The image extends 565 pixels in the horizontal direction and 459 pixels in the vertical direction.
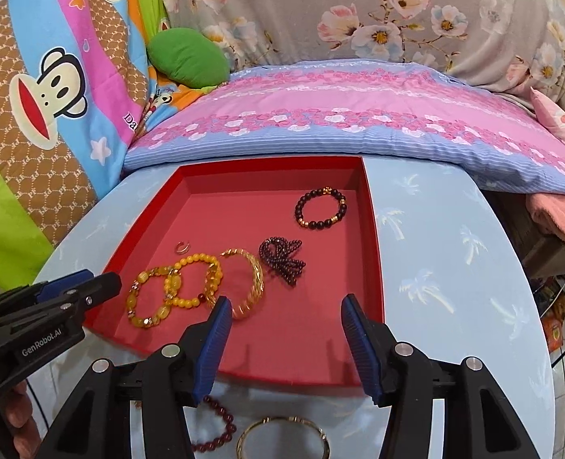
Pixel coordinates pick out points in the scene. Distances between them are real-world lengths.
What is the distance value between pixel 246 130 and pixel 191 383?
1.382 ft

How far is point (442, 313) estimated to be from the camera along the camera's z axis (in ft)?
0.553

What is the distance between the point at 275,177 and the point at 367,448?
292 millimetres

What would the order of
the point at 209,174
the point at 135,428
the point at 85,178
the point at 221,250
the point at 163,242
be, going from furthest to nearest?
the point at 85,178 → the point at 209,174 → the point at 163,242 → the point at 221,250 → the point at 135,428

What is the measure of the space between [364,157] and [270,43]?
878 mm

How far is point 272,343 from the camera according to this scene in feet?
0.584

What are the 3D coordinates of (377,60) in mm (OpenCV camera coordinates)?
(396, -721, 827)

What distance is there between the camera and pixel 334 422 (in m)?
0.128

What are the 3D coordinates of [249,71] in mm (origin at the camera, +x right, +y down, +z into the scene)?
(-146, -689, 927)

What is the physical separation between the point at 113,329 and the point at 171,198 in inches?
6.96

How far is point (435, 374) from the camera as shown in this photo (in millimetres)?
63

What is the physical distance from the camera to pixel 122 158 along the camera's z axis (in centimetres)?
45.1

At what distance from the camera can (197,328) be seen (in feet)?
0.296

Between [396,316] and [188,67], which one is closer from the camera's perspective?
[396,316]

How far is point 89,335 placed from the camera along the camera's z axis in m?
0.193

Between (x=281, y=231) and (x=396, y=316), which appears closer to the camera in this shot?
(x=396, y=316)

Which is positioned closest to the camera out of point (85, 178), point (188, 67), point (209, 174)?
point (209, 174)

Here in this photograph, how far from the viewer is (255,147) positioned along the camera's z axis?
1.285 feet

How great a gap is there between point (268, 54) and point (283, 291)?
1087 millimetres

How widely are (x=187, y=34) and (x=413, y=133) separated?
0.868 meters

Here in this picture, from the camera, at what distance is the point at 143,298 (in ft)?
0.726

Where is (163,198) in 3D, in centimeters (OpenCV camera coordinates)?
(-14.7, -4.0, 28.4)

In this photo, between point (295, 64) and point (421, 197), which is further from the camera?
point (295, 64)
